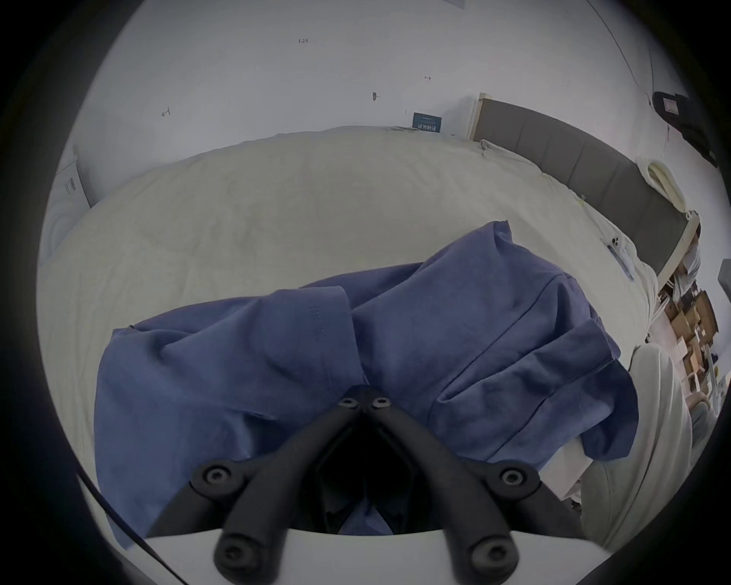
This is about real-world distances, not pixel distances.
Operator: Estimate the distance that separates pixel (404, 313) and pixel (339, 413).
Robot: Approx. 0.07 meters.
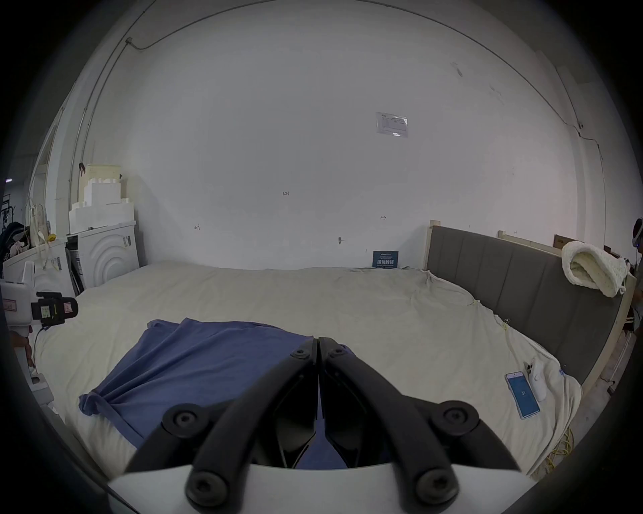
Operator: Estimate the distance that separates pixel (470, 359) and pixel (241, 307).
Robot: Approx. 0.77 meters.
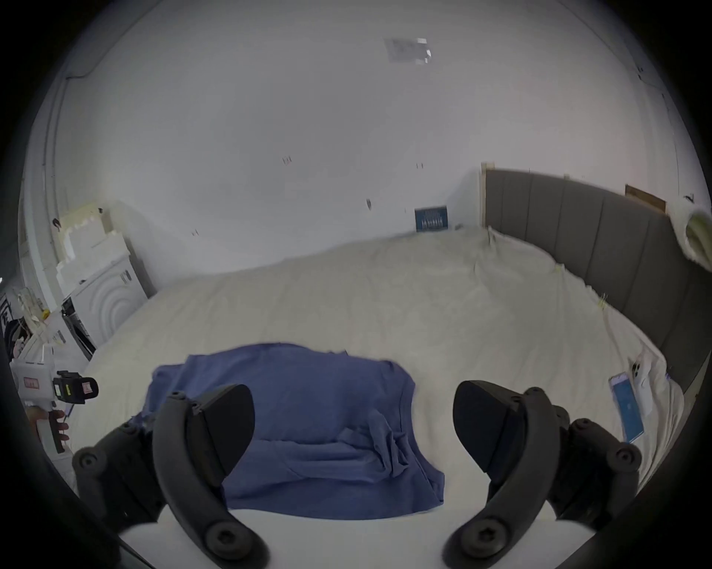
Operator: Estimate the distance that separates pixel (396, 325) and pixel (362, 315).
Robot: Approx. 0.09 meters.
